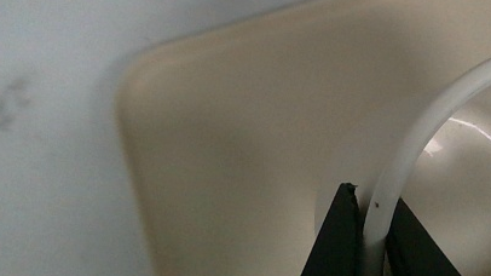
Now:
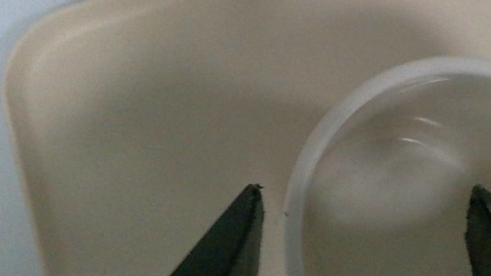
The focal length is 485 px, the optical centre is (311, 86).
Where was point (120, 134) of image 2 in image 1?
[203, 146]
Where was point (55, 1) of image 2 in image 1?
[149, 42]
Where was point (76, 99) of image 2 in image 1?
[168, 118]
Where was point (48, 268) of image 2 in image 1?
[149, 249]
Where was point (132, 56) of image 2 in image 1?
[211, 85]
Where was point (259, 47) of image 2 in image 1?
[311, 79]
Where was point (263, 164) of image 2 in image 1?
[316, 170]
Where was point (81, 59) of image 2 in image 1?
[171, 87]
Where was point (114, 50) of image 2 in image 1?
[197, 80]
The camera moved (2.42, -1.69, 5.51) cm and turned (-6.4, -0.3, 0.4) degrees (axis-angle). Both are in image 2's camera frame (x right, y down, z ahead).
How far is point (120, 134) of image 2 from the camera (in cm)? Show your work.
Same point in image 1: (203, 146)
Lens distortion: small
Corrected for the turn = (203, 146) rotated by (6.4, 0.3, -0.4) degrees = (207, 92)
Disparity in x = 207 - 120 = 87 px
Pixels from centre = 207 - 311 = -104 px
Depth = (focal length * move right - pixels from centre * move ahead) / disparity = (485 * 2.42 - (-104) * 5.51) / 87 = (1173.7 - (-573.04)) / 87 = 1746.74 / 87 = 20.1 cm
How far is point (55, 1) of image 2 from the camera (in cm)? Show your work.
Same point in image 1: (149, 42)
Lens distortion: small
Corrected for the turn = (149, 42) rotated by (6.4, 0.3, -0.4) degrees = (149, -12)
Disparity in x = 149 - 55 = 94 px
Pixels from centre = 149 - 311 = -162 px
Depth = (focal length * move right - pixels from centre * move ahead) / disparity = (485 * 2.42 - (-162) * 5.51) / 94 = (1173.7 - (-892.62)) / 94 = 2066.32 / 94 = 22.0 cm
